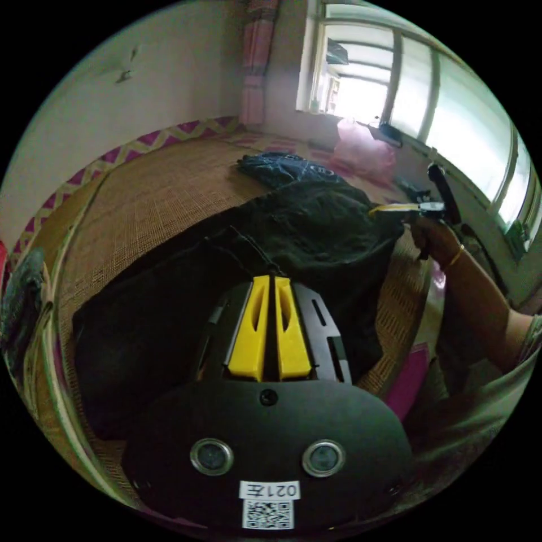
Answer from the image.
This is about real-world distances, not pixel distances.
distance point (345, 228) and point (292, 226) approx. 12.6 cm
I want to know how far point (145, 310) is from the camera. approx. 20.9 cm
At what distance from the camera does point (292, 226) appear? approx. 33.4 cm
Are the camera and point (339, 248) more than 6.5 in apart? yes
